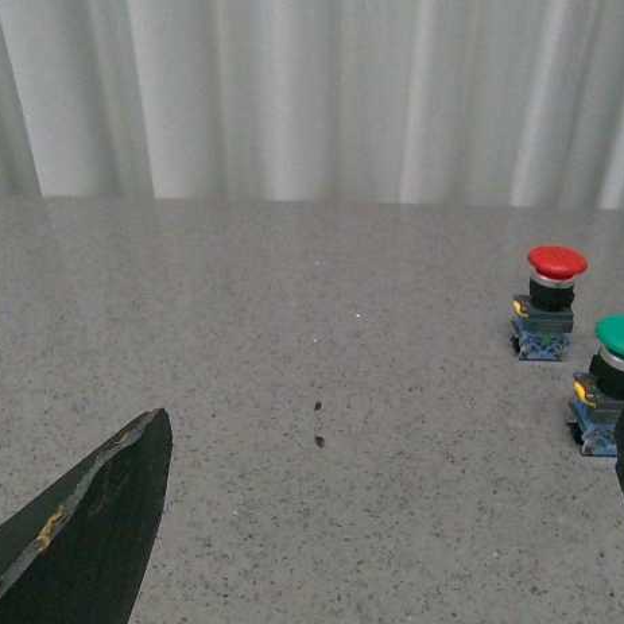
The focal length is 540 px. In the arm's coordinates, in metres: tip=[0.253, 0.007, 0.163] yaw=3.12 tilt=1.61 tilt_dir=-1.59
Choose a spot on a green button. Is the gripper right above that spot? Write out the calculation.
Green button: pixel (617, 382)
Where the gripper would land: below the picture
Offset right in the picture ≈ 0.141 m
Offset up in the picture ≈ 0.149 m
Picture right, in the arm's axes = (cos(yaw), sin(yaw)) = (cos(3.12), sin(3.12)) = (-1.000, 0.022)
Picture up, in the arm's axes = (-sin(yaw), cos(yaw)) = (-0.022, -1.000)
Move = offset right · picture right + offset up · picture up = 0.141 · (-1.000, 0.022) + 0.149 · (-0.022, -1.000) = (-0.144, -0.146) m
Goal = tip + move = (0.253, 0.007) + (-0.144, -0.146) = (0.109, -0.139) m
Distance to move = √((-0.144)² + (-0.146)²) = 0.205 m
Lined up (within 0.02 m)? 0.205 ≥ 0.02, so no
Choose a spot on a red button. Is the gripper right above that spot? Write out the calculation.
Red button: pixel (549, 301)
Where the gripper would land: below the picture
Offset right in the picture ≈ 0.139 m
Offset up in the picture ≈ 0.245 m
Picture right, in the arm's axes = (cos(yaw), sin(yaw)) = (cos(3.12), sin(3.12)) = (-1.000, 0.022)
Picture up, in the arm's axes = (-sin(yaw), cos(yaw)) = (-0.022, -1.000)
Move = offset right · picture right + offset up · picture up = 0.139 · (-1.000, 0.022) + 0.245 · (-0.022, -1.000) = (-0.144, -0.242) m
Goal = tip + move = (0.253, 0.007) + (-0.144, -0.242) = (0.109, -0.235) m
Distance to move = √((-0.144)² + (-0.242)²) = 0.282 m
Lined up (within 0.02 m)? 0.282 ≥ 0.02, so no
